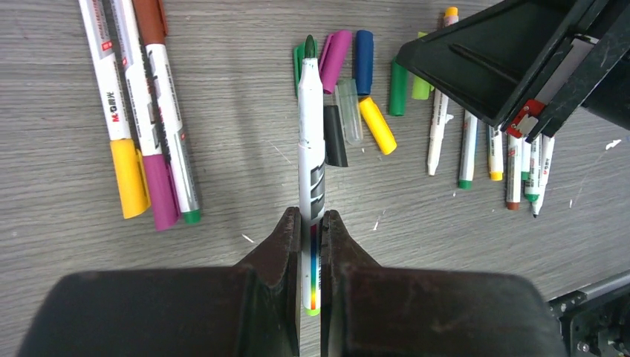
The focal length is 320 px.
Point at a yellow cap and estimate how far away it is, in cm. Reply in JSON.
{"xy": [377, 125], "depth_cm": 22.2}
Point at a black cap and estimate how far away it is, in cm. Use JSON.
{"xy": [336, 134], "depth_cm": 21.1}
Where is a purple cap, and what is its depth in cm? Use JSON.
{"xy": [336, 52], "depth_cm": 20.7}
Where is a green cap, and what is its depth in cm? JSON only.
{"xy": [398, 87], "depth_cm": 22.8}
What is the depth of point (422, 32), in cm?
24.2
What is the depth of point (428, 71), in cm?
19.5
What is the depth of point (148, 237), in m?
0.183
